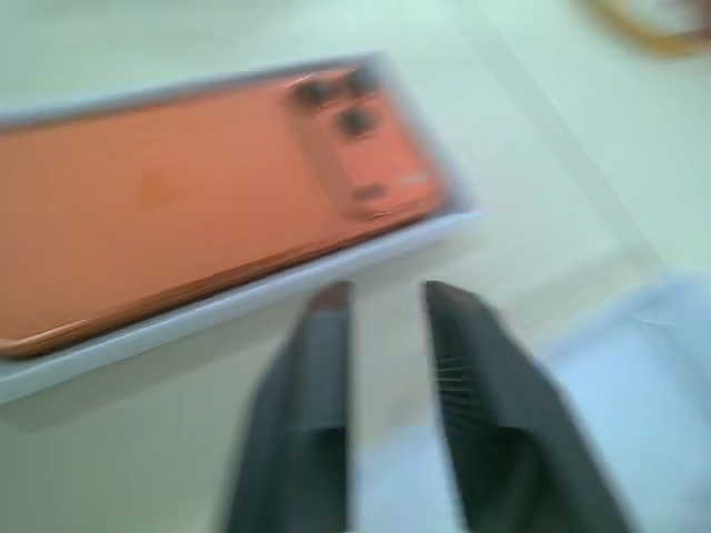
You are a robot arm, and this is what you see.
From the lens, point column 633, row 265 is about 8.7 in away.
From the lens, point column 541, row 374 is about 2.7 in away.
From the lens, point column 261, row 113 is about 7.0 in away.
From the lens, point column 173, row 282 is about 5.3 in away.
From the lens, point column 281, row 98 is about 7.2 in away.
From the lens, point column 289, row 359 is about 2.8 in away.
